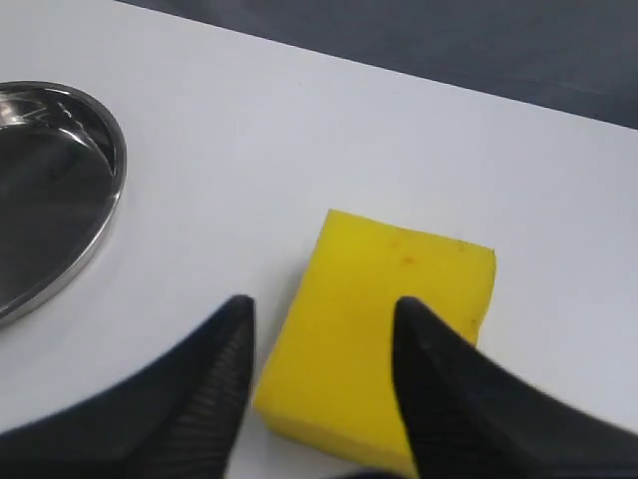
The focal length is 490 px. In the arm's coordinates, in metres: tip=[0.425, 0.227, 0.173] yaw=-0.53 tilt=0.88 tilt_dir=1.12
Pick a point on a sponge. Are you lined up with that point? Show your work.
Sponge: at (324, 394)
Spot straight below the gripper: (340, 428)
Error right in the picture ≈ -0.007 m
Error up in the picture ≈ 0.014 m
Picture right, in the arm's axes = (cos(yaw), sin(yaw)) = (cos(-0.53), sin(-0.53)) = (0.863, -0.506)
Picture up, in the arm's axes = (-sin(yaw), cos(yaw)) = (0.506, 0.863)
Move = error right × picture right + error up × picture up = -0.007 × (0.863, -0.506) + 0.014 × (0.506, 0.863) = (0.001, 0.016) m
New position = tip + move = (0.425, 0.227) + (0.001, 0.016) = (0.426, 0.243) m
Distance to move = √(0.001² + 0.016²) = 0.016 m
Lined up (within 0.02 m)? 0.016 < 0.02, so yes
